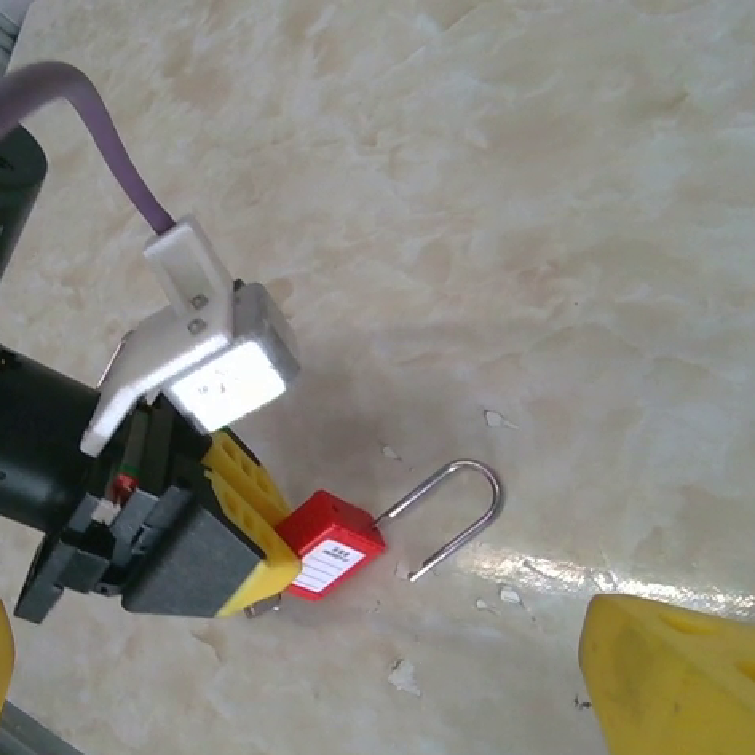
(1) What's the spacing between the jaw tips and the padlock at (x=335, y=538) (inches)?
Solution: Around 6.8 inches to the padlock at (x=335, y=538).
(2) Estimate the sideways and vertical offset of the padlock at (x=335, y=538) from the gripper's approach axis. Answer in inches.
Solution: Go 0.7 inches right and 3.8 inches down.
